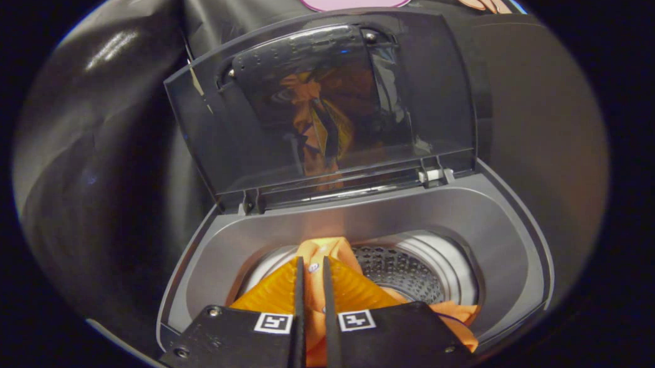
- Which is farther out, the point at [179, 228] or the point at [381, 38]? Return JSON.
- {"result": "point at [179, 228]"}
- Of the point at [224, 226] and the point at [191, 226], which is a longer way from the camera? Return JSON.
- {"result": "point at [191, 226]"}
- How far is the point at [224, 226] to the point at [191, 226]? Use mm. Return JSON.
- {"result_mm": 177}
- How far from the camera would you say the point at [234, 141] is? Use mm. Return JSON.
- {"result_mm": 217}
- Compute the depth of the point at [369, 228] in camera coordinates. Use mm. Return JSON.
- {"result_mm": 230}
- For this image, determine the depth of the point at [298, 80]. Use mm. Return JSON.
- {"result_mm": 177}
